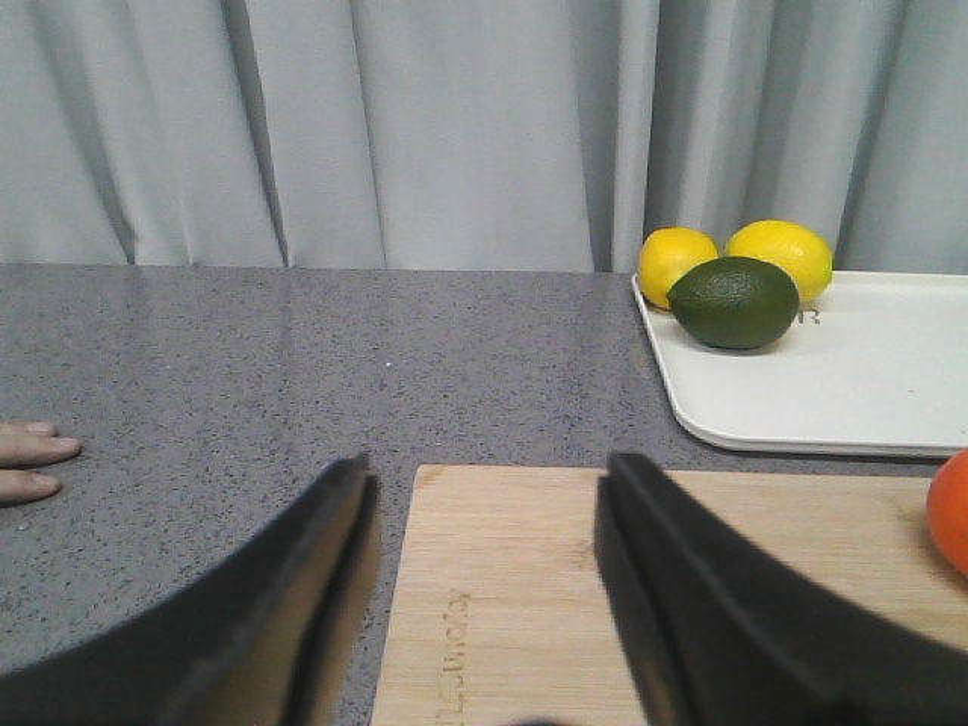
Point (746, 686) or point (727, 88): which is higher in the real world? point (746, 686)
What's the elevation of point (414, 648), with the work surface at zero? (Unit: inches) 0.7 inches
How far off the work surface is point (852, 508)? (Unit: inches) 0.6 inches
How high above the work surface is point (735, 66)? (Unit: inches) 6.9 inches
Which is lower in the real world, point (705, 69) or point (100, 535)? point (100, 535)
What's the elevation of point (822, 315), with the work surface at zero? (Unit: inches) 0.0 inches
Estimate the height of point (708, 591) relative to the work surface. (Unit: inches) 7.4 inches
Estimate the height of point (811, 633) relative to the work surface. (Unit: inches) 7.6 inches
